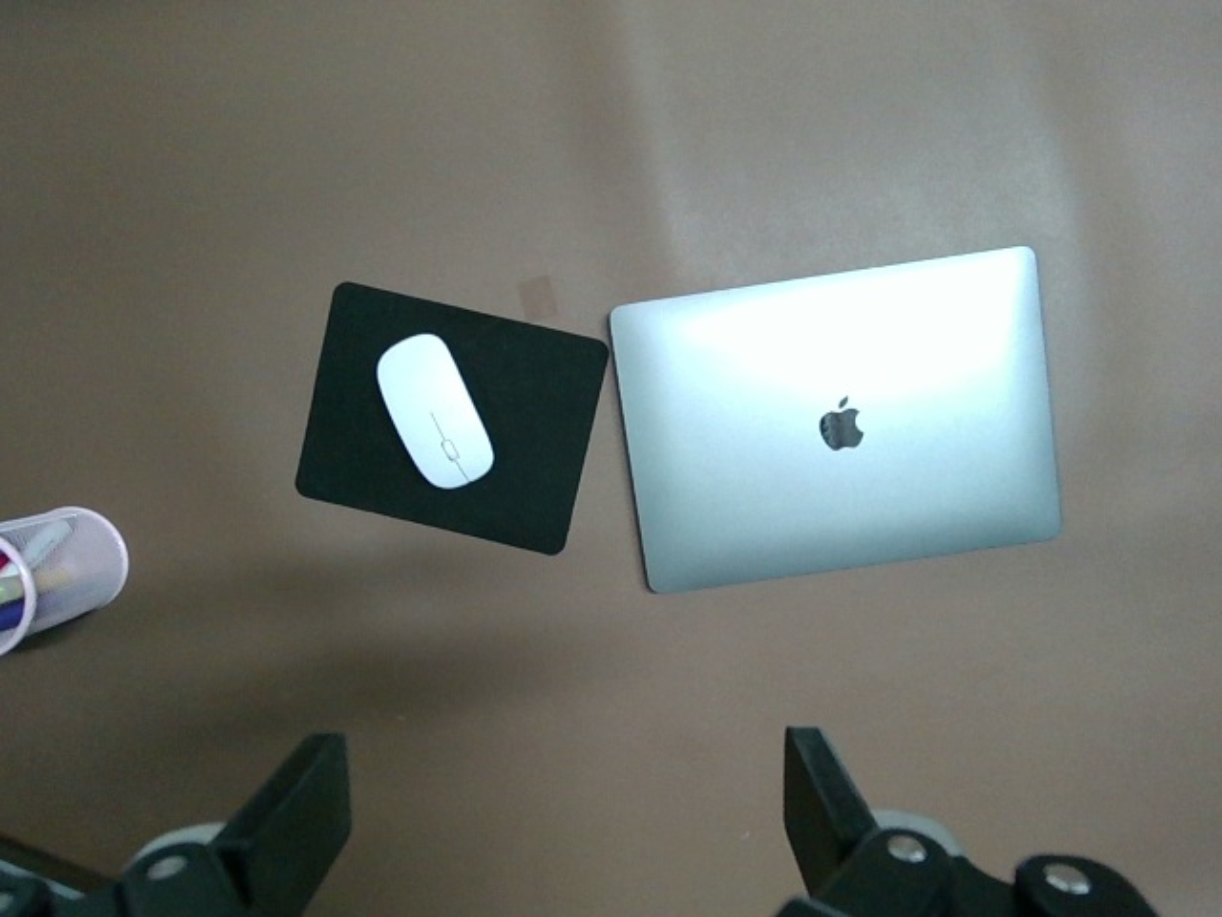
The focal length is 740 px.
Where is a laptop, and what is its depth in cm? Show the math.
Location: (854, 419)
Edge pixels: (629, 451), (1047, 391)
Span in the image = √((1047 − 629)² + (451 − 391)²) = 422 px
Actual span ≈ 30.1 cm
Distance = focal length × actual span ÷ span in the image = 740 × 30.1 ÷ 422 = 52.8 cm
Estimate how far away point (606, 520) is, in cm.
54.5
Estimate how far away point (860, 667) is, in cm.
55.0
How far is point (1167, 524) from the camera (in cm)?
53.4
